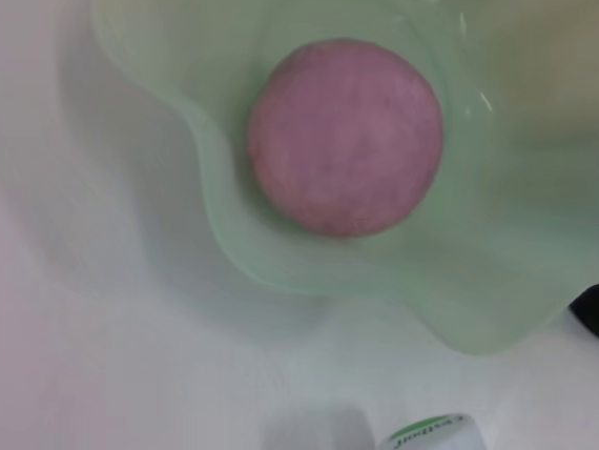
the peach located at [344, 138] width across: 6.1cm
viewer distance to the plate located at [234, 250]: 16.8cm
